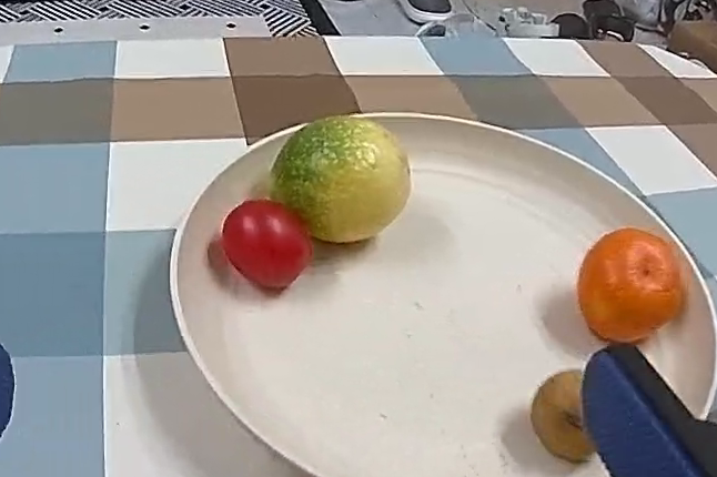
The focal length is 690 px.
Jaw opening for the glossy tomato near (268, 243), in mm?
33 millimeters
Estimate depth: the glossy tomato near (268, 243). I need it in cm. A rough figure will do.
23 centimeters
